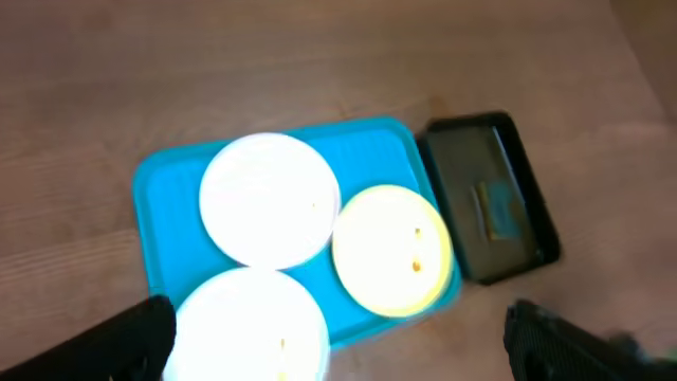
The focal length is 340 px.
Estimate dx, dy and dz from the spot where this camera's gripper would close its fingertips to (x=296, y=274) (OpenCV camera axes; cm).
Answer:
(-5.8, 7.9, 37.1)

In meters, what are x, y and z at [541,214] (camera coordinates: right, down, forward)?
(0.343, 0.039, 0.583)

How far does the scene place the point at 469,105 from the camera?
25.16 inches

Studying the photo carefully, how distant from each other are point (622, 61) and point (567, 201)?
44.7 centimetres

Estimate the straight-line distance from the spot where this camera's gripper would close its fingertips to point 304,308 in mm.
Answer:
367

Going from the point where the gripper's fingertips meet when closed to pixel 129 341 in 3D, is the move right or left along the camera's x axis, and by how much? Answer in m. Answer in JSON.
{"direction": "left", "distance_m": 0.046}

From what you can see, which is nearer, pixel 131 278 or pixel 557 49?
pixel 131 278

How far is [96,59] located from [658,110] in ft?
3.758

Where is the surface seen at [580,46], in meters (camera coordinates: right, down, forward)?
(0.555, -0.336, 0.786)

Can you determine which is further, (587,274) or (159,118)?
(587,274)

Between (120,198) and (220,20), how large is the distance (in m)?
0.308

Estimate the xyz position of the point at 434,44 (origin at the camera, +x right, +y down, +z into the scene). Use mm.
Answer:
(179, -279, 652)

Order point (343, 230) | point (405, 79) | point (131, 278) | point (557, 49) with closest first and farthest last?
point (131, 278) → point (343, 230) → point (405, 79) → point (557, 49)

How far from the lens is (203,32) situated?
0.519 meters

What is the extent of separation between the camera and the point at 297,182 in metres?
0.495

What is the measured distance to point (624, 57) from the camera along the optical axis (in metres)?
0.827

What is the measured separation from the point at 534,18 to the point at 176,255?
86.3cm

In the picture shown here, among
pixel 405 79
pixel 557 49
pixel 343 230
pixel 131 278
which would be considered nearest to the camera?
pixel 131 278

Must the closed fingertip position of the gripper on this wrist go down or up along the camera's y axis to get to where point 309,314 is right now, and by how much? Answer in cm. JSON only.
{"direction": "down", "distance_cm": 12.4}

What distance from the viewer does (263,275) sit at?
1.439 ft

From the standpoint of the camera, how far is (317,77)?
1.829 feet

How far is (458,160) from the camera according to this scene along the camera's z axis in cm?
59.3

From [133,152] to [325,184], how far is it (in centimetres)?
25.6

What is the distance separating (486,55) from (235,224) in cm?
58.4

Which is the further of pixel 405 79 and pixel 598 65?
pixel 598 65

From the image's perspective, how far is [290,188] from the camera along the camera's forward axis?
0.490 meters

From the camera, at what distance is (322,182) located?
19.48 inches
